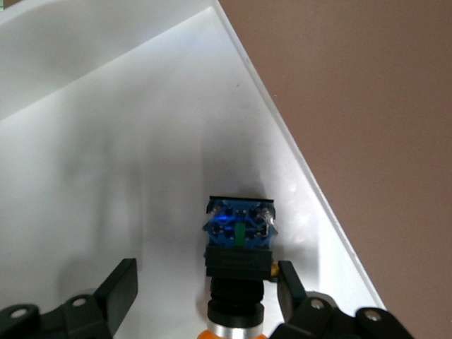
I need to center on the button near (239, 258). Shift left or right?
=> Hmm, right.
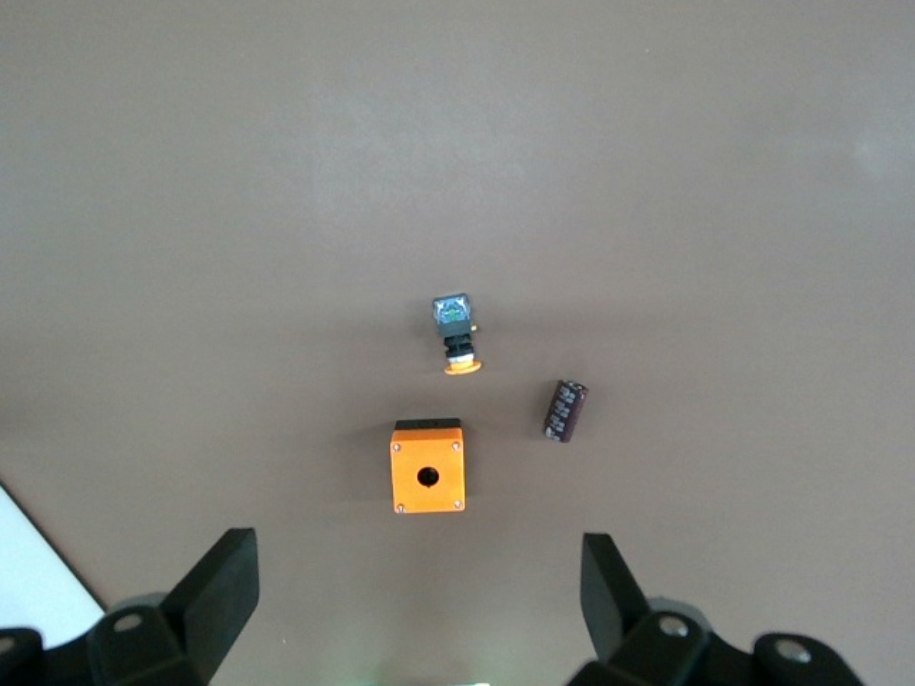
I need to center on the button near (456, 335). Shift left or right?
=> Hmm, right.
